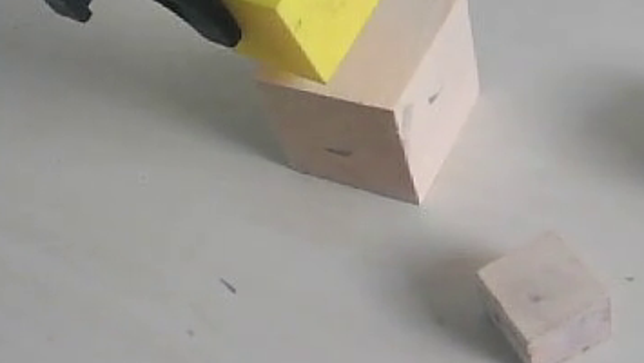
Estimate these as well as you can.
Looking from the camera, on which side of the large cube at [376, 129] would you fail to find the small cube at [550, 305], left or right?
left
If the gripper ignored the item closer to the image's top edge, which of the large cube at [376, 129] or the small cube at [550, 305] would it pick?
the small cube
